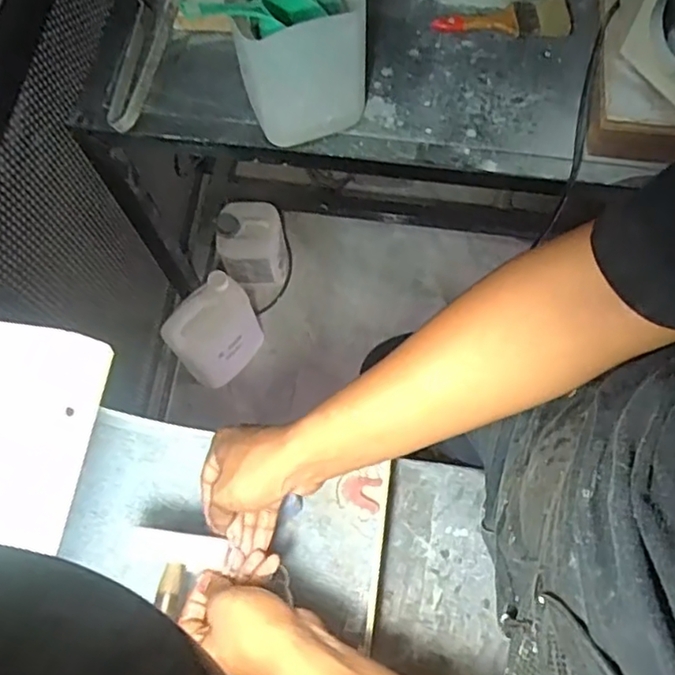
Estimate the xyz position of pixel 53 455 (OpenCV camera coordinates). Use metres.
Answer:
(-0.159, 0.066, 0.359)

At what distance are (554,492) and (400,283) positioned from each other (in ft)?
3.76

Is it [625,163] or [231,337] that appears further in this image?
[231,337]

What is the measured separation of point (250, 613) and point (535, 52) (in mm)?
828

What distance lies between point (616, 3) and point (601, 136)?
0.640 feet

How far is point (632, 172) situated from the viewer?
790 millimetres

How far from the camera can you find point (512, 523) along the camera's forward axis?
476 mm

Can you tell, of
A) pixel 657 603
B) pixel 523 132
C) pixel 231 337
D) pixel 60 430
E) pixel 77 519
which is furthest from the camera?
pixel 231 337

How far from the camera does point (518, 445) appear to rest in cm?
55.1

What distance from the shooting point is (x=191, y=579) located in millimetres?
547

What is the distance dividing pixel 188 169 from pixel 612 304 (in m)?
1.08

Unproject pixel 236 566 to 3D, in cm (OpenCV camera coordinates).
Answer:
(-8.5, 19.5, 53.7)

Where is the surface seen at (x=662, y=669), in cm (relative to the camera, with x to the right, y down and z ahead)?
(15.5, 15.8, 28.7)

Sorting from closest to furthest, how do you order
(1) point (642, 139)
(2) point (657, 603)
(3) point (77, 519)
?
1. (2) point (657, 603)
2. (3) point (77, 519)
3. (1) point (642, 139)

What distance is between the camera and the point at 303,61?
0.72 metres

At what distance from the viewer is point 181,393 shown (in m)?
1.41

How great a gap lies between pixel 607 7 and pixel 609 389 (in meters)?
0.67

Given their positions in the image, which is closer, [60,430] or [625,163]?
[60,430]

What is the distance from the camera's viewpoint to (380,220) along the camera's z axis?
1.42 m

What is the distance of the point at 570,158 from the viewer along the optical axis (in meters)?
0.81

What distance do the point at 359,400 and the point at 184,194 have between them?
0.96 m

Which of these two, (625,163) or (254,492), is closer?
(254,492)

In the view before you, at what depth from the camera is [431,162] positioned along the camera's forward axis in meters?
0.81
